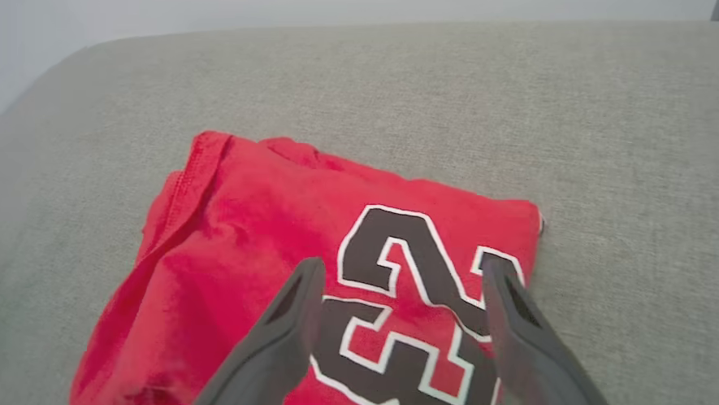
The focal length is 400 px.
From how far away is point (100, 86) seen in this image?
0.494 metres

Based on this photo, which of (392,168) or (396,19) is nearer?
(392,168)

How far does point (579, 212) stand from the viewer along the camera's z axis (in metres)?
0.208

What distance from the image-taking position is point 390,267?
0.171 m

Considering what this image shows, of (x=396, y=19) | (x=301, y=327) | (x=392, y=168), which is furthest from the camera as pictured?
(x=396, y=19)

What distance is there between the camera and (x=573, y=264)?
19.3cm

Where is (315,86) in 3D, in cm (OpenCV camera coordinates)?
(-3.7, -9.9, 34.7)

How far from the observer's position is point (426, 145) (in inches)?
10.49

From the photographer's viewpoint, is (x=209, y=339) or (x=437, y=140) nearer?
(x=209, y=339)

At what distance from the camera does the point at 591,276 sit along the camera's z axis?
0.187 m

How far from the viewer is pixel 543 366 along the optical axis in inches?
2.78

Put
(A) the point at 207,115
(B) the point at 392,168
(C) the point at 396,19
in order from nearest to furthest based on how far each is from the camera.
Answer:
1. (B) the point at 392,168
2. (A) the point at 207,115
3. (C) the point at 396,19

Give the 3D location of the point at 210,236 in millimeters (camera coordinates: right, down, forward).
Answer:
(-75, 17, 210)

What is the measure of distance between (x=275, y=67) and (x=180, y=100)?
9.8cm

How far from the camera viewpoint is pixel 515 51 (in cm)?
30.6

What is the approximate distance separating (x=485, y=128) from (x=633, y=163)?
90 millimetres

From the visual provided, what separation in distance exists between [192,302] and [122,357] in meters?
0.033

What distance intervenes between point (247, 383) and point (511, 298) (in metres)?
0.058

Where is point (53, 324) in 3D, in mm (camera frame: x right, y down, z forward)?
(-210, 83, 288)

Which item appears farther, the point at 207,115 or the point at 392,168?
the point at 207,115

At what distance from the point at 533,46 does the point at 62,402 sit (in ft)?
1.329

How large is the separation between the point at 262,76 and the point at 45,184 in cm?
22.3

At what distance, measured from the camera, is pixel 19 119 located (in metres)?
0.524
